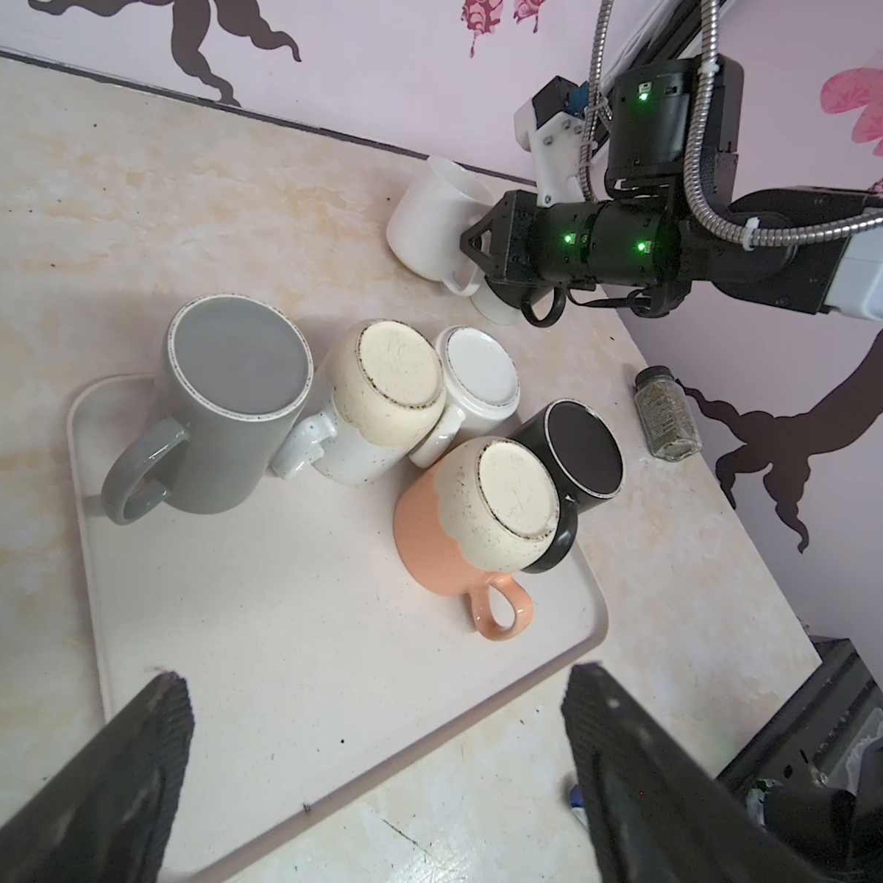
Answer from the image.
If a scanner read this picture from top to bottom, which of the peach handle or the white mug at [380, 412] would get scanned first?
The white mug

Taking the top-left corner as the origin, which would have the maximum y pixel coordinate, the peach handle or the white mug?
The peach handle

